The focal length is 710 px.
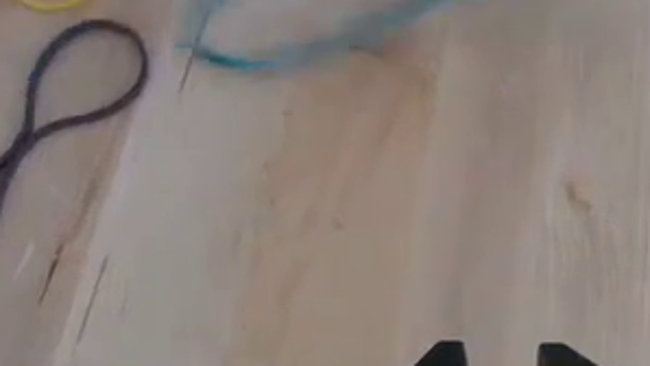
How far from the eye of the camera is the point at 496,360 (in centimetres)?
20.9

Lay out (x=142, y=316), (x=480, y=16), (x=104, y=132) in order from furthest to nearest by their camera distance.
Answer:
1. (x=480, y=16)
2. (x=104, y=132)
3. (x=142, y=316)

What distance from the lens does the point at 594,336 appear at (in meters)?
0.214

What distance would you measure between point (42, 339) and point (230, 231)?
0.057 meters

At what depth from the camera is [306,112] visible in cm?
23.7

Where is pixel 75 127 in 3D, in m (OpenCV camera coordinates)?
(-0.072, -0.015, 0.227)

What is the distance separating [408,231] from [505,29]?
8.8 cm

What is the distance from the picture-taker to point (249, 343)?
206 mm

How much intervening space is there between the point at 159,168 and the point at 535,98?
127mm

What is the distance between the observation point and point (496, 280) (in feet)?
0.720

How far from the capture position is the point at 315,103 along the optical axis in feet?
0.782

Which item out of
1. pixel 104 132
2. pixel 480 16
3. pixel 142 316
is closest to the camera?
pixel 142 316

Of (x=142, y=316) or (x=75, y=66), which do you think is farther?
(x=75, y=66)

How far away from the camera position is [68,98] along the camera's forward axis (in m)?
0.231

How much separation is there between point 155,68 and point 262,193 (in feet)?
0.171

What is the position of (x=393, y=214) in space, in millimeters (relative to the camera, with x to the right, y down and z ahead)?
(22, 10, 225)

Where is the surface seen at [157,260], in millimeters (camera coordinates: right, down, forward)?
(-47, 23, 213)

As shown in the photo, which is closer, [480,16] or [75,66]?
[75,66]

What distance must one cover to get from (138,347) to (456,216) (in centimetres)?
10.3

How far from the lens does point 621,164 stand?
0.240m

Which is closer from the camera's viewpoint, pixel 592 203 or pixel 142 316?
pixel 142 316

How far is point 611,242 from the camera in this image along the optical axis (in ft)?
0.749

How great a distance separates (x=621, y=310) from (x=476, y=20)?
0.378 ft
